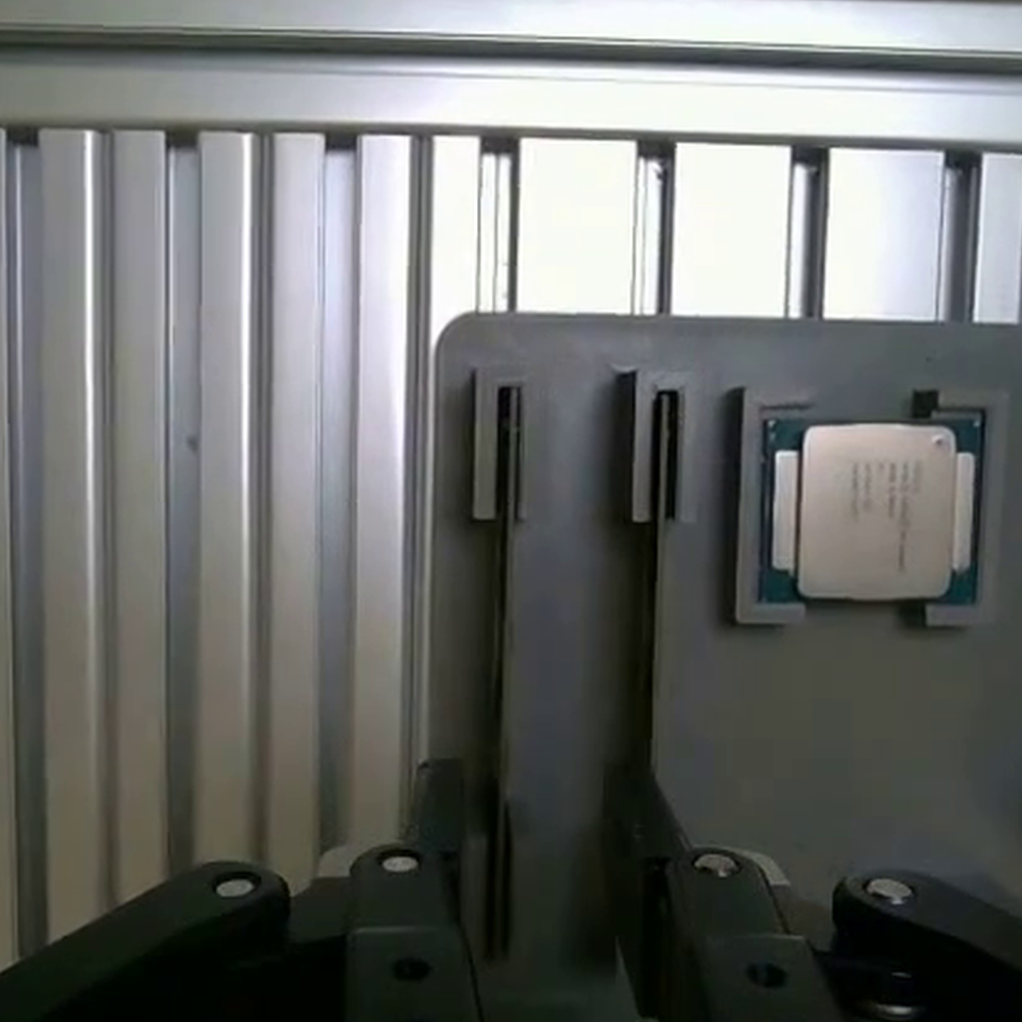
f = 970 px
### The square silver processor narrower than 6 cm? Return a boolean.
true

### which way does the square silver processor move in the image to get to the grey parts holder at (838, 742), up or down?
down

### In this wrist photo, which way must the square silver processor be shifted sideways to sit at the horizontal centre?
left

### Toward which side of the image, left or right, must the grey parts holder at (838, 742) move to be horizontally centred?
left

